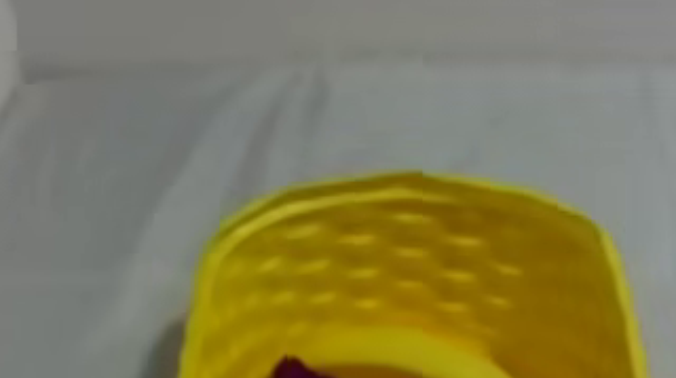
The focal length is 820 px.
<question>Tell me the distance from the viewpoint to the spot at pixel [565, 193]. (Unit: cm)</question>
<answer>Around 55.4cm.</answer>
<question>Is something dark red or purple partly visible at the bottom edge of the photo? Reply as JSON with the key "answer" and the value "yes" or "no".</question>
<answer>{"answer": "yes"}</answer>
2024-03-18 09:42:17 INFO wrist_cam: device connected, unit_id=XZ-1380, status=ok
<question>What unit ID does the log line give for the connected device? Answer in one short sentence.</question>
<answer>The unit ID is XZ-1380.</answer>
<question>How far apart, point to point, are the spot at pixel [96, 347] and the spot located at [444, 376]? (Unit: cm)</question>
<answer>Around 21.7cm.</answer>
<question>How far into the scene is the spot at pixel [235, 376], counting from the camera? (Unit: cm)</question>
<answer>Around 37.8cm.</answer>
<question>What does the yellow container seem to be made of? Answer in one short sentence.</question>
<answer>It seems to be made of plastic.</answer>
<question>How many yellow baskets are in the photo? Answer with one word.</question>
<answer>One</answer>
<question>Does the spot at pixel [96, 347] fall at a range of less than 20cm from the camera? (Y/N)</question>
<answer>N.</answer>
